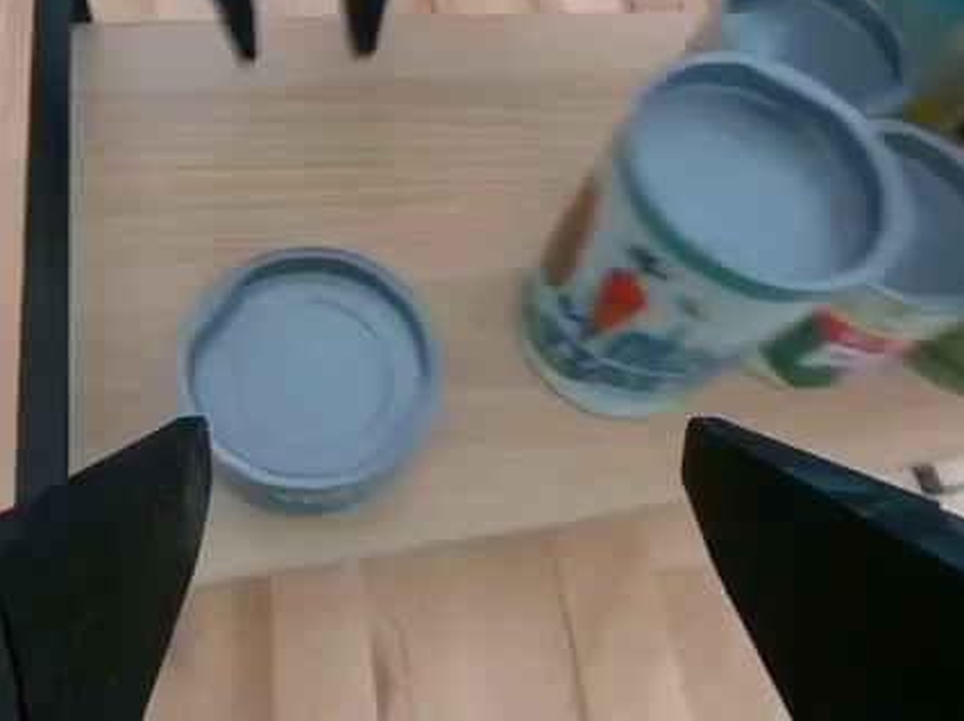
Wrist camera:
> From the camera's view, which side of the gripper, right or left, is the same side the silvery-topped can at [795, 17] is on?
right
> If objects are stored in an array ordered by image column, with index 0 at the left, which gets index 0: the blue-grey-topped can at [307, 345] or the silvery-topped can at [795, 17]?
the blue-grey-topped can
